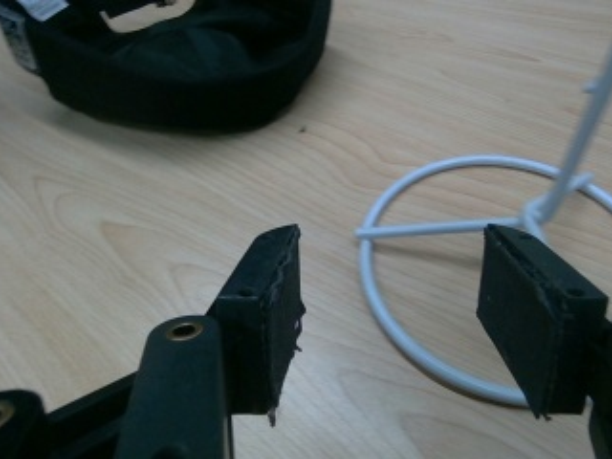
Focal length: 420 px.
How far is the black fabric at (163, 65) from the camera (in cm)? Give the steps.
Physical size ≈ 16.8 cm
Edge pixels: (39, 65), (314, 65)
Size in pixels = 314 − 39 = 275 px
Depth = focal length × physical size / size in pixels = 420 × 16.8 / 275 = 25.7 cm
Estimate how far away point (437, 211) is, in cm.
21.2
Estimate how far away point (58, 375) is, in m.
0.164
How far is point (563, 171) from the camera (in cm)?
14.8
